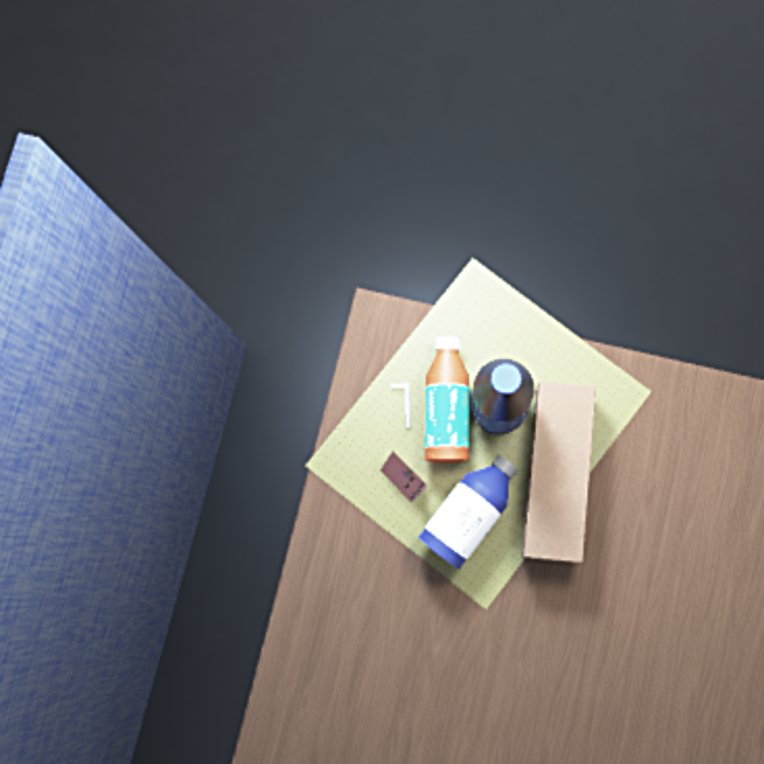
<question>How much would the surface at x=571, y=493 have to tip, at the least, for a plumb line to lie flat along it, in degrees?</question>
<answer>90°</answer>
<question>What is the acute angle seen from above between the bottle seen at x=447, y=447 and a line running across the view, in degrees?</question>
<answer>89°</answer>
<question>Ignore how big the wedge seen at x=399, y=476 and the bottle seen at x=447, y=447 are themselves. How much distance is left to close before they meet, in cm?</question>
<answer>1.9 centimeters</answer>
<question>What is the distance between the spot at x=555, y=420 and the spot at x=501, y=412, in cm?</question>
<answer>11.2 centimeters</answer>
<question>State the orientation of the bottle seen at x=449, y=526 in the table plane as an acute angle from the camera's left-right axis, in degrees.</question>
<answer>52°</answer>
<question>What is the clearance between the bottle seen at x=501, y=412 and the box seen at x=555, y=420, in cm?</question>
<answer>0.9 centimeters</answer>
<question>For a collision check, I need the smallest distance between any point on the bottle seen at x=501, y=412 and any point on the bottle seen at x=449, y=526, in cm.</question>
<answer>2.8 centimeters</answer>
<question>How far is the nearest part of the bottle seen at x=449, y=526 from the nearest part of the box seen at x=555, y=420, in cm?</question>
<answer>1.5 centimeters</answer>
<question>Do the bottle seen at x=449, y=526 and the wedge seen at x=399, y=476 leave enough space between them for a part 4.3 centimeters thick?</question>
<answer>no</answer>
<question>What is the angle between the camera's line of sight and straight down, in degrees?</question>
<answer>12°</answer>
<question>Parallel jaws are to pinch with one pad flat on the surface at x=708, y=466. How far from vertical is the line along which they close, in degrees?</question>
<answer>0°</answer>
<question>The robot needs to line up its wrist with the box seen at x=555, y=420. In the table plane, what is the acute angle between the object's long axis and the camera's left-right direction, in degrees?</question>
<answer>83°</answer>
